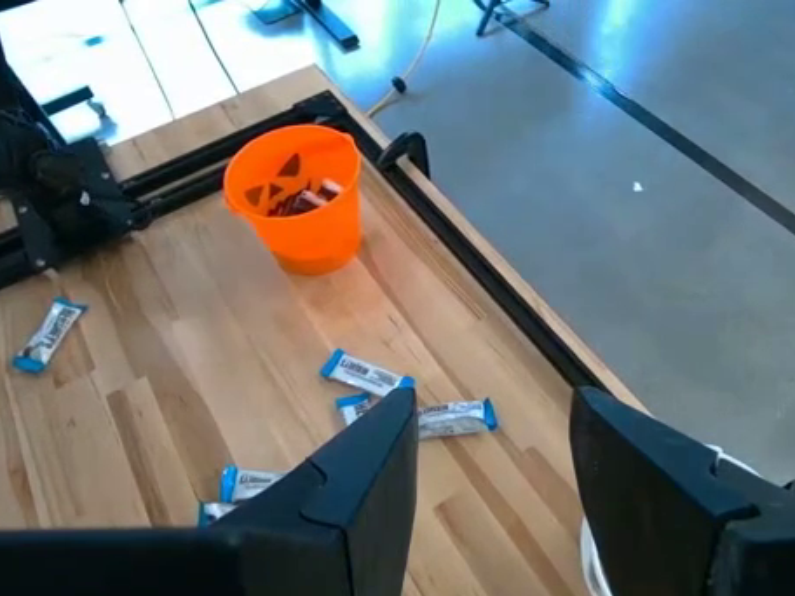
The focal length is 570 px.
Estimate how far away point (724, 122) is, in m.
2.098
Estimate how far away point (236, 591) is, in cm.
3.5
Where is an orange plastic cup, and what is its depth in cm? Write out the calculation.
Position in the image: (304, 154)
Edge pixels: (292, 126), (292, 270)
Span in the image = 270 - 126 = 144 px
True span ~ 16.8 cm
Distance = focal length * true span / span in the image = 570 * 16.8 / 144 = 66.5 cm
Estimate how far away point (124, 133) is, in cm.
212.4
